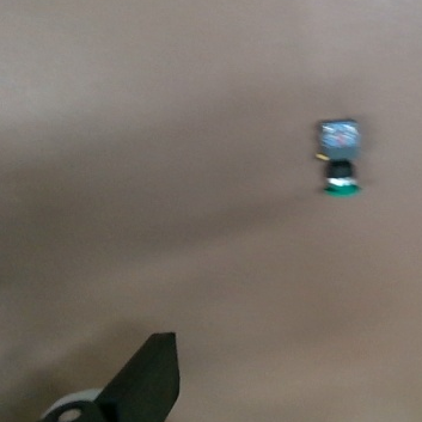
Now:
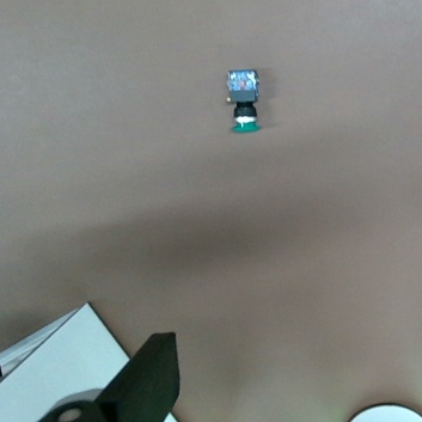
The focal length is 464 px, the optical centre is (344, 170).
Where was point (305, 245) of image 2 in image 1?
[405, 317]
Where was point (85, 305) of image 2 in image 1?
hidden
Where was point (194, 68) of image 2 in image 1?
[274, 119]
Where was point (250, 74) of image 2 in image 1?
[348, 126]
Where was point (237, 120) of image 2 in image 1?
[331, 181]
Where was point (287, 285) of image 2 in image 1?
[383, 361]
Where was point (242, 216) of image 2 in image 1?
[331, 289]
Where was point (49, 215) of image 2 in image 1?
[93, 301]
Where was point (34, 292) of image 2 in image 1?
[75, 390]
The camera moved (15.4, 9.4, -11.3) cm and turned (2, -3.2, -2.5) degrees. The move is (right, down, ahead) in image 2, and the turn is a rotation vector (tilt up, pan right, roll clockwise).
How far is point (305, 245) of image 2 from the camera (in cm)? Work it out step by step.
Same point in image 1: (405, 317)
Lens distortion: small
Corrected for the turn = (405, 317) rotated by (-2, 3.2, 2.5) degrees = (425, 340)
Parallax in x = 425 - 305 = 120 px
Pixels from centre = 425 - 344 = 81 px
Depth = (focal length × move right - pixels from centre × move ahead) / parallax = (464 × 15.4 - 81 × (-11.3)) / 120 = (7145.6 - (-915.3)) / 120 = 8060.9 / 120 = 67.2 cm
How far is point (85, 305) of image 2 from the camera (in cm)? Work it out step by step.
Same point in image 1: hidden, so can't triangulate
Depth by eye ≈ 68.1 cm
